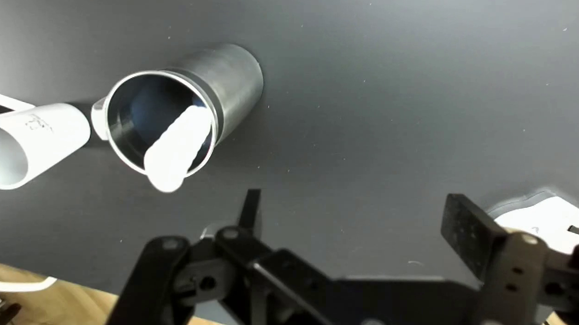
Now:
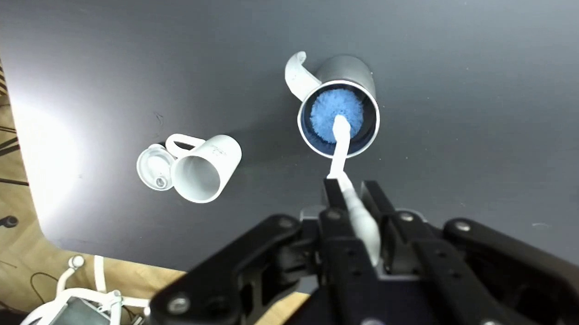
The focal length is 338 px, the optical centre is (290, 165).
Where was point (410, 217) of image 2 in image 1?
on the gripper
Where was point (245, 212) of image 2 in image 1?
[92, 205]
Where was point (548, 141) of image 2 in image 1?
[434, 177]
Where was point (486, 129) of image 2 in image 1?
[375, 153]
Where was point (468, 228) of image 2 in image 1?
on the gripper
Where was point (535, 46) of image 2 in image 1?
[436, 71]
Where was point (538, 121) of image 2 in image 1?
[428, 154]
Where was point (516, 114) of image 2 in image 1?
[408, 143]
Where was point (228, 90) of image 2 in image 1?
[76, 47]
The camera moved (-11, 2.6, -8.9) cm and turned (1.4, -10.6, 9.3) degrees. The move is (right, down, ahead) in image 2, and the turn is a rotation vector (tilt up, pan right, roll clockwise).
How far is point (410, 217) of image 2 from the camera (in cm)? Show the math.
Same point in image 1: it moves with the camera, so can't triangulate
Depth by eye ≈ 12.8 cm
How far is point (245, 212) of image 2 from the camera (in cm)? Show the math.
Same point in image 1: (92, 205)
Lens distortion: small
Without the rotation = (92, 205) rotated by (-1.4, 10.6, -9.3) degrees = (176, 234)
Shift in x = 176 - 245 = -69 px
Pixels from centre = 176 - 290 = -114 px
Depth = (focal length · move right - pixels from centre · move ahead) / shift = (338 · (-11) - (-114) · (-8.9)) / (-69) = (-3718 - 1014.6) / (-69) = -4732.6 / (-69) = 68.6 cm
